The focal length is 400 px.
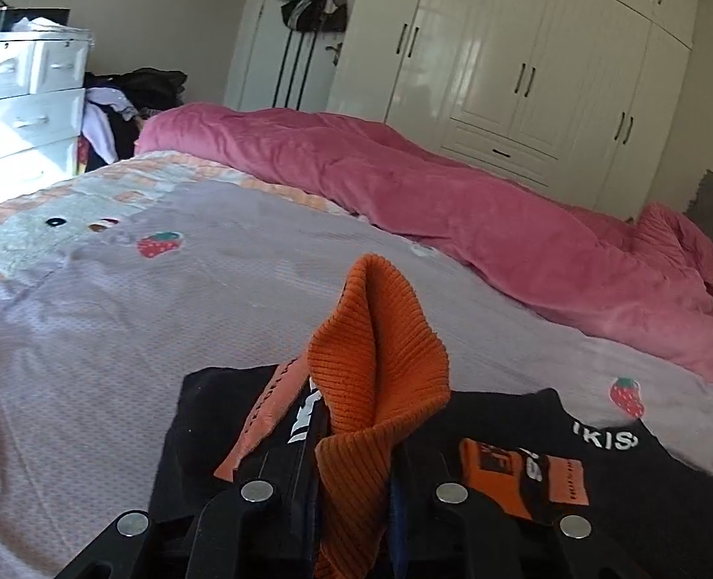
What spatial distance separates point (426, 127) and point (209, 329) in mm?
2502

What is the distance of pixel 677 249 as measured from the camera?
0.99 metres

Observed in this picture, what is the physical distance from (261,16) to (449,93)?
1714mm

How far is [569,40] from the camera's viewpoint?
6.695 feet

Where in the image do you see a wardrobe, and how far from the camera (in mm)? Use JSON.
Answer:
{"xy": [536, 46], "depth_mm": 2108}

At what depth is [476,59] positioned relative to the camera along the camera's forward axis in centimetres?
222.7

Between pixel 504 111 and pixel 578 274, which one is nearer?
pixel 578 274

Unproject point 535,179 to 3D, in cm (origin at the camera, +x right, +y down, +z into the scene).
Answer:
(122.5, -77.6, 252.5)

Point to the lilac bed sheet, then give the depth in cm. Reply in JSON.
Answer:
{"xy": [57, 327], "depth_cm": 26.8}

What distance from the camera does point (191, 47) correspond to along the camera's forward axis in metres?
2.27

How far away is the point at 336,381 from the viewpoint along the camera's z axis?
95mm

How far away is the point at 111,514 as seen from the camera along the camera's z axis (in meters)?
0.16

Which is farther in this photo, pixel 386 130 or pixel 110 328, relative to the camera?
pixel 386 130

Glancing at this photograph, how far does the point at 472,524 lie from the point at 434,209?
628mm

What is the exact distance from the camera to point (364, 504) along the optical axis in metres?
0.08

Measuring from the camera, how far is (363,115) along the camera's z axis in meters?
2.50

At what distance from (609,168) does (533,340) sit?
2.65 meters

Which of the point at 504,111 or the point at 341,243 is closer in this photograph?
the point at 341,243

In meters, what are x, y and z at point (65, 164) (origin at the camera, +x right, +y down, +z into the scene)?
(-1.102, -0.501, 1.198)
